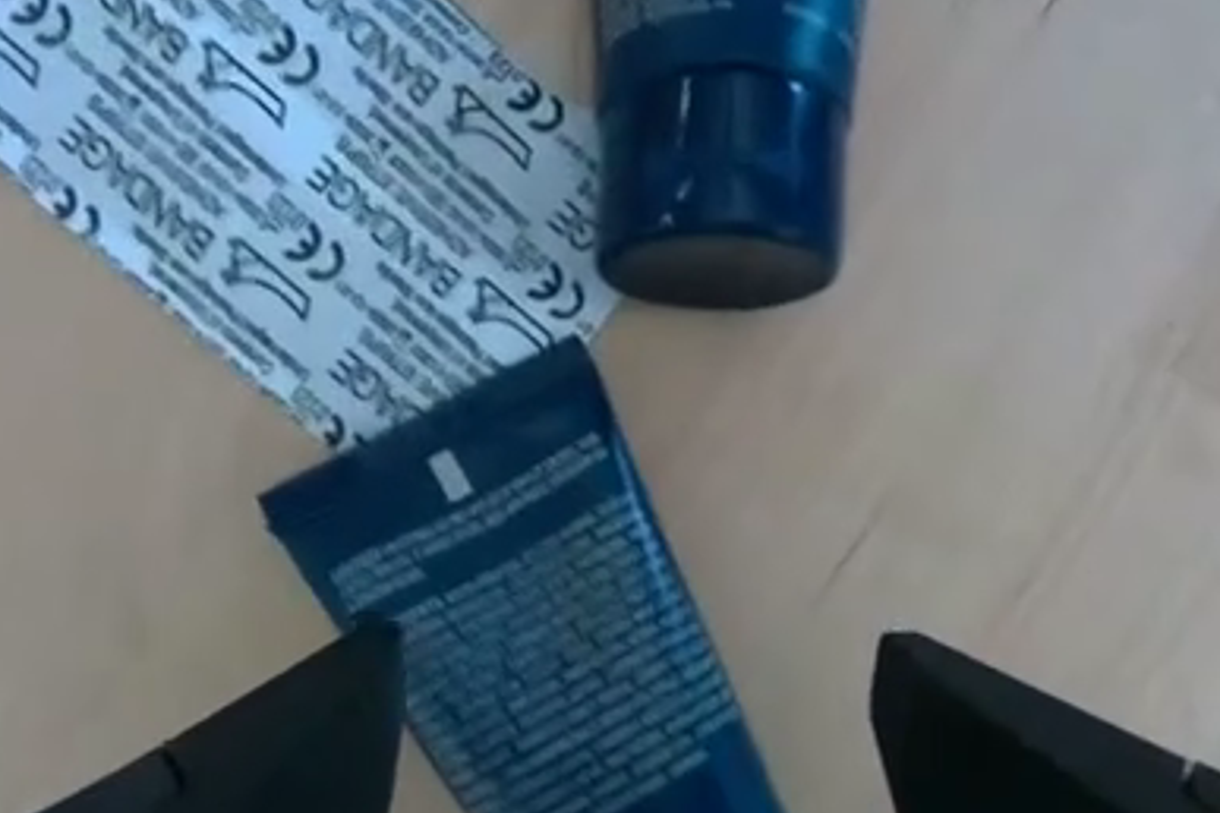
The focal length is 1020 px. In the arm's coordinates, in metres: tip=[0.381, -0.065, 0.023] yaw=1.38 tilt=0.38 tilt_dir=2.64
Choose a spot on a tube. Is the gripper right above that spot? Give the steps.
Tube: at (474, 530)
Going straight down, the gripper lands at: (617, 654)
Gap right in the picture ≈ -0.016 m
Gap up in the picture ≈ 0.015 m
Picture right, in the arm's axes = (cos(yaw), sin(yaw)) = (cos(1.38), sin(1.38)) = (0.190, 0.982)
Picture up, in the arm's axes = (-sin(yaw), cos(yaw)) = (-0.982, 0.190)
Move = gap right × picture right + gap up × picture up = -0.016 × (0.190, 0.982) + 0.015 × (-0.982, 0.190) = (-0.018, -0.013) m
New position = tip + move = (0.381, -0.065) + (-0.018, -0.013) = (0.363, -0.078) m
Distance to move = √((-0.018)² + (-0.013)²) = 0.022 m
Lined up (within 0.02 m)? 0.022 ≥ 0.02, so no
